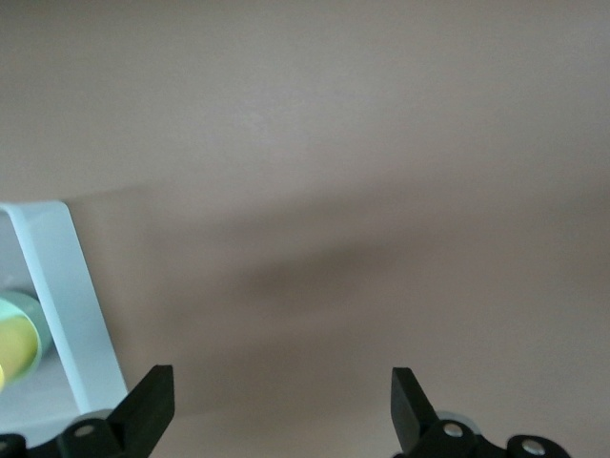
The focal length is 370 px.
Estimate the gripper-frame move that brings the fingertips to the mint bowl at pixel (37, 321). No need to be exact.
Left: 33 cm, then down: 7 cm, then forward: 28 cm
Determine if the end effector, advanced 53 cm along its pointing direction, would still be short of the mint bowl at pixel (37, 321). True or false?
False
